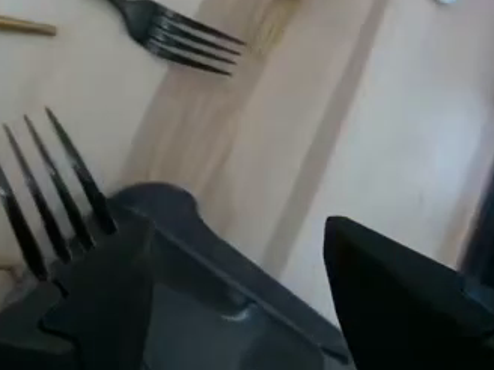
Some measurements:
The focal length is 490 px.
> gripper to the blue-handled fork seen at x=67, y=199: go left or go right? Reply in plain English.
The lateral correction needed for the blue-handled fork seen at x=67, y=199 is to the left.
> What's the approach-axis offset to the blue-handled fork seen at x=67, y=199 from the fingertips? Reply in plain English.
Looking down the gripper's axis, the fingertips are behind the blue-handled fork seen at x=67, y=199 by 9.5 cm.
